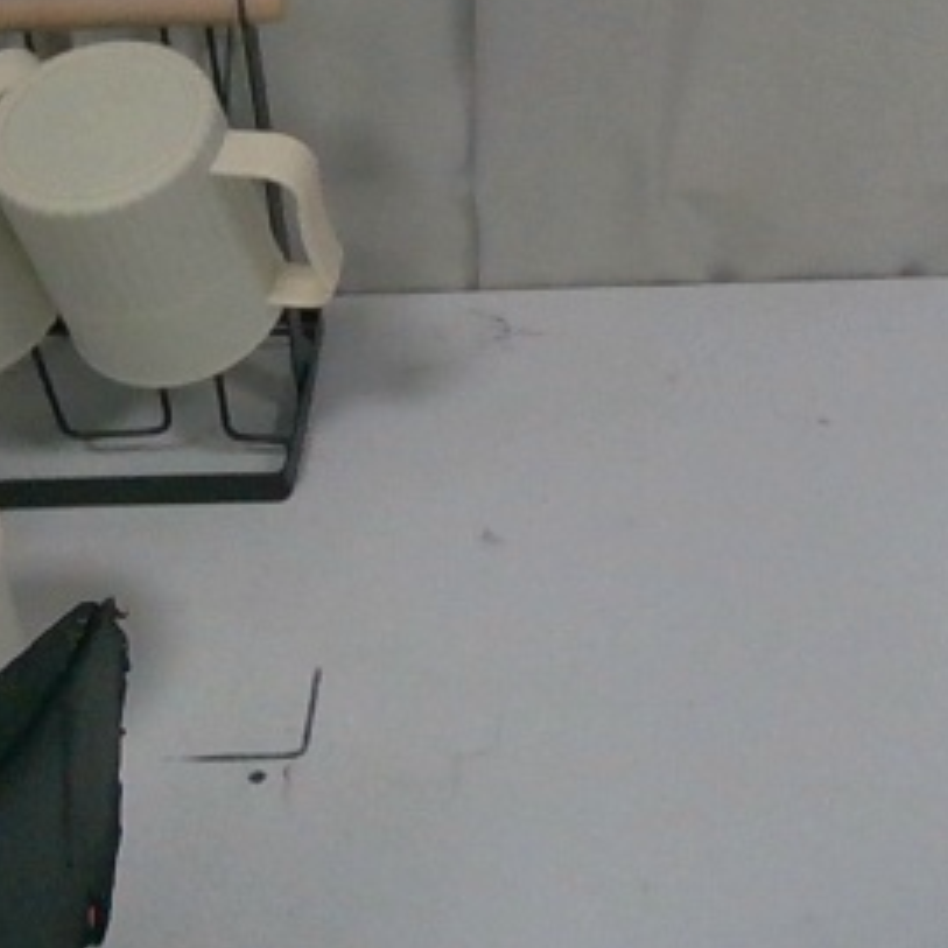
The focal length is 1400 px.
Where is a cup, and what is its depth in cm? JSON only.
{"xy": [127, 190], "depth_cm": 42.5}
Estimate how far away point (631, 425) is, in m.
0.568
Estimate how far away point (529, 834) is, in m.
0.396
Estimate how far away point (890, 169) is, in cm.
61.9
